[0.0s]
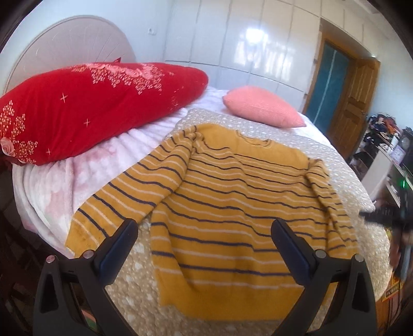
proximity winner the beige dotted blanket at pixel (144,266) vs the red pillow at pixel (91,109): The beige dotted blanket.
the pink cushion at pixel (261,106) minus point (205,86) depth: -35.8 cm.
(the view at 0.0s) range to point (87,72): 24.9 cm.
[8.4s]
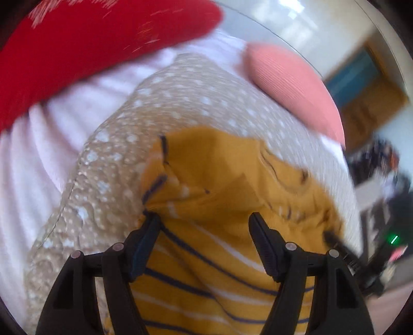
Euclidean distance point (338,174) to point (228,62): 54.4 cm.
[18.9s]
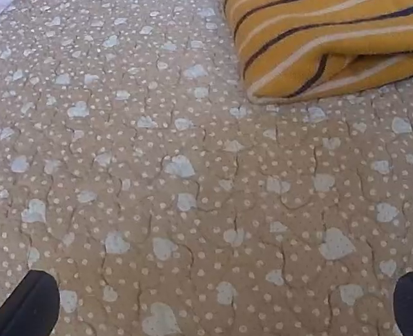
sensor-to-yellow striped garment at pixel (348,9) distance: 26.3 cm.
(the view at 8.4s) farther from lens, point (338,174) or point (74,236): Point (338,174).
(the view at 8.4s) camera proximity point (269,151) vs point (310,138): Point (269,151).
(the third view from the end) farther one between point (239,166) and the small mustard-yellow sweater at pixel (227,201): Point (239,166).
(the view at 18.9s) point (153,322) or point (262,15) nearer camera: Point (153,322).
